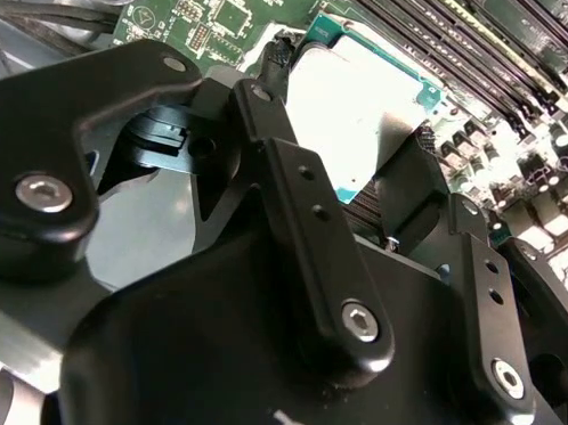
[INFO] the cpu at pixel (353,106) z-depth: 5 inches
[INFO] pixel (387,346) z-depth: 3 inches
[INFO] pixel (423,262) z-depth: 5 inches
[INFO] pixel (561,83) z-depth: 10 inches
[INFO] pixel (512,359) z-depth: 3 inches
